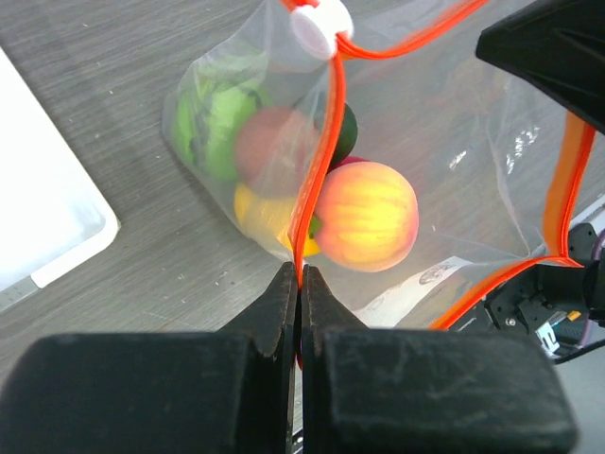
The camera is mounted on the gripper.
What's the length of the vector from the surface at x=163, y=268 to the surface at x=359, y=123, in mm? 242 millimetres
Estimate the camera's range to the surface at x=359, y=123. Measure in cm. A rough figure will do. 38 centimetres
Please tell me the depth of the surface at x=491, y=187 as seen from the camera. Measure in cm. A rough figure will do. 42 centimetres
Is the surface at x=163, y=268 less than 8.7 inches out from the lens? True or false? False
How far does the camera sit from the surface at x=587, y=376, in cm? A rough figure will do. 49 centimetres
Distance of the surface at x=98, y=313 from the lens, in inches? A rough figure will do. 13 inches
